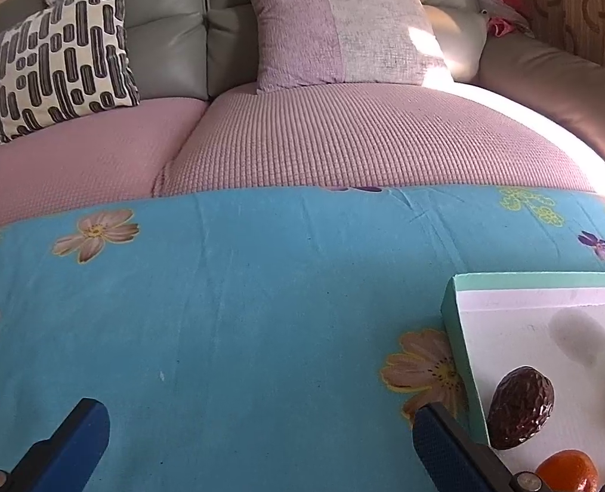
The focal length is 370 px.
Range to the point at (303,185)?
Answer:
15.5 inches
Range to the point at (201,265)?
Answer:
10.6 inches
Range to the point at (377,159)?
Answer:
16.5 inches
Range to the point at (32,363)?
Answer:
7.6 inches
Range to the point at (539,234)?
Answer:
11.7 inches
